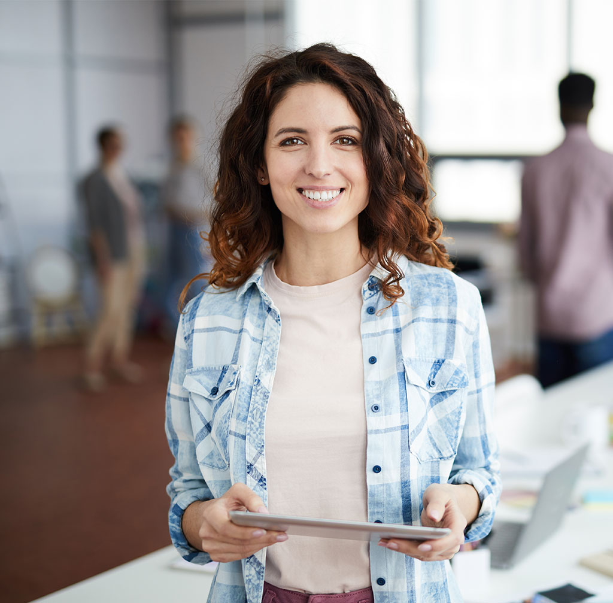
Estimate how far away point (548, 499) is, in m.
1.745
